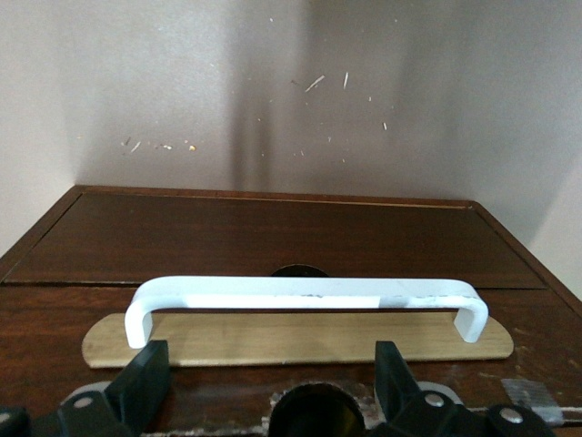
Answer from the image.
Need to align with the white bar handle near column 300, row 292: what's my horizontal and vertical correction in mm? Roughly is fine. Leave out the unit. Positive means left and up.
-13, +34
